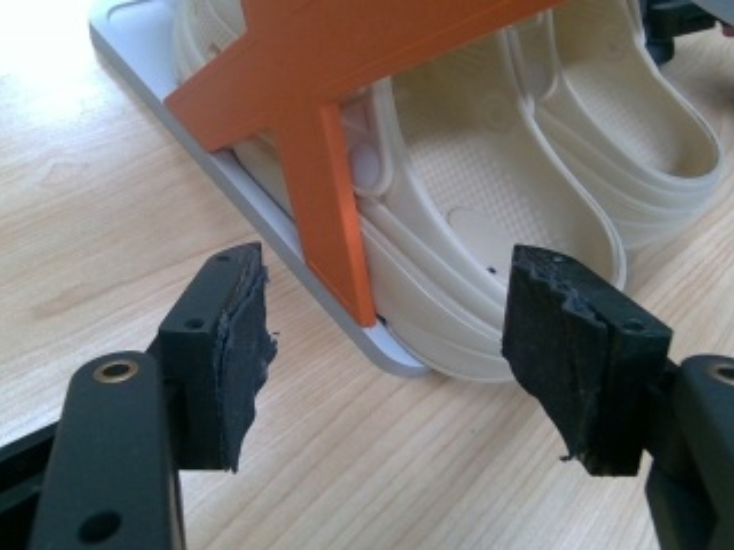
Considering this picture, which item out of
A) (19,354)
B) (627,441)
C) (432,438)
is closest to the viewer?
(627,441)

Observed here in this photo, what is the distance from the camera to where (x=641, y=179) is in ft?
0.75

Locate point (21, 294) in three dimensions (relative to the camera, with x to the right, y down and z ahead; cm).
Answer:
(-13.1, 0.7, 18.1)

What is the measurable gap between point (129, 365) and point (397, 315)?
134mm

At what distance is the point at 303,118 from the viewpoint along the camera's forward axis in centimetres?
16.3

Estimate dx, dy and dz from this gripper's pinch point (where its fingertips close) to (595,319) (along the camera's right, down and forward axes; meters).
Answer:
(0.032, 0.005, -0.033)

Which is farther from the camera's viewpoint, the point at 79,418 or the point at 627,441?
the point at 627,441

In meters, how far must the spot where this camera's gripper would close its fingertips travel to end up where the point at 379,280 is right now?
0.08

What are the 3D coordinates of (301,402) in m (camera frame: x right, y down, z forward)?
(-0.026, 0.050, 0.193)

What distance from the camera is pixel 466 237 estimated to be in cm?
20.3

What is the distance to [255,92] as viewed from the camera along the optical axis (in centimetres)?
17.4

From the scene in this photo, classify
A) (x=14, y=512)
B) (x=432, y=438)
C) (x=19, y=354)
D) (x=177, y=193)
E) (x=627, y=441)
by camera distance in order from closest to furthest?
(x=14, y=512) → (x=627, y=441) → (x=19, y=354) → (x=432, y=438) → (x=177, y=193)

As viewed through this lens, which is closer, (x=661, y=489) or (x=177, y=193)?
(x=661, y=489)

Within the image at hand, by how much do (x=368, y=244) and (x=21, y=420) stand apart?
13.4cm

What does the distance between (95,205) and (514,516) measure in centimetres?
21.5

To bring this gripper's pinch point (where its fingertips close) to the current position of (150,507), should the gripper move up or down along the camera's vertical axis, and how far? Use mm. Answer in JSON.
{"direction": "down", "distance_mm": 21}

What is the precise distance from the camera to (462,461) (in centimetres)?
20.1

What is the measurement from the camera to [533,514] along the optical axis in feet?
0.65

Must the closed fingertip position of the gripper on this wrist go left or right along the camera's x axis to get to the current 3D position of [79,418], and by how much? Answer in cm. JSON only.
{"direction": "left", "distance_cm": 3.9}

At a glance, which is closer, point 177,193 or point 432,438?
point 432,438

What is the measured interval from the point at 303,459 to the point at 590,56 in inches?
9.97

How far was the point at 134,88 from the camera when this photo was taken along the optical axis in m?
0.25

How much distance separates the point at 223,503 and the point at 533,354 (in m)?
0.12

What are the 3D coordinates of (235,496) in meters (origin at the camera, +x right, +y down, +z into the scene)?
(-0.046, 0.077, 0.169)

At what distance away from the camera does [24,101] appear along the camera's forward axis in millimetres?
223

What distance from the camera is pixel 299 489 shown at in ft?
0.58
